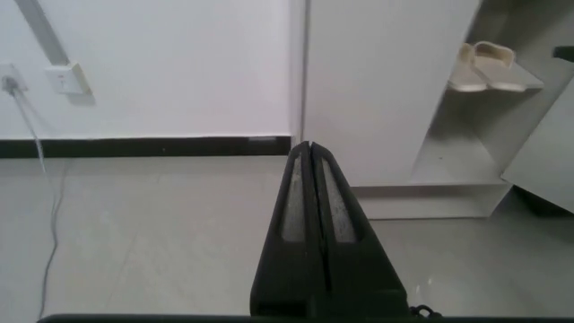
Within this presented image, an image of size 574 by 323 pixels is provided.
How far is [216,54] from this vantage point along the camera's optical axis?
675 millimetres

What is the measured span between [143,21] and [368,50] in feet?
1.611

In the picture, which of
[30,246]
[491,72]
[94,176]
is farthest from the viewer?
[94,176]

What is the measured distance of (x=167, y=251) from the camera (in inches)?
25.84

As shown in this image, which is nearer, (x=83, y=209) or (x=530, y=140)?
(x=530, y=140)

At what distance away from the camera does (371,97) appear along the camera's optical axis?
1.560ft

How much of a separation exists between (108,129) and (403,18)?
0.772 meters

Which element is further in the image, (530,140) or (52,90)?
(52,90)

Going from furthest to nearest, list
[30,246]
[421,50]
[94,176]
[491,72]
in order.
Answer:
[94,176] → [30,246] → [491,72] → [421,50]

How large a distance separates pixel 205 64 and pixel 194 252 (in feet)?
1.431

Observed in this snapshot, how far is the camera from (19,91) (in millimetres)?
719

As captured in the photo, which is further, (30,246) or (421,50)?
(30,246)

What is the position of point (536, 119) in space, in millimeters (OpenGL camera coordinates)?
(472, 85, -535)

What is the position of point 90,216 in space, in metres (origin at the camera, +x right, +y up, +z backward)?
(-0.478, -0.127, -0.716)

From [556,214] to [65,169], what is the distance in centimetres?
132.3

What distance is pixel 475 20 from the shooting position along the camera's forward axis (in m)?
0.624

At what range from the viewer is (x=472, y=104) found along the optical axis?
2.412ft

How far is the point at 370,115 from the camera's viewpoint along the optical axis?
0.499 metres

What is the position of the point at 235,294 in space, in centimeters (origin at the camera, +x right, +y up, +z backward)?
(-9.9, -26.3, -59.1)

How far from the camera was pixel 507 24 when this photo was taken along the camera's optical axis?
0.612 m

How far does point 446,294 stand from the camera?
1.944 ft

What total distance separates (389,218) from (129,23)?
0.741 m

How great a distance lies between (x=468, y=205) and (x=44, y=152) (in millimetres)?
1168
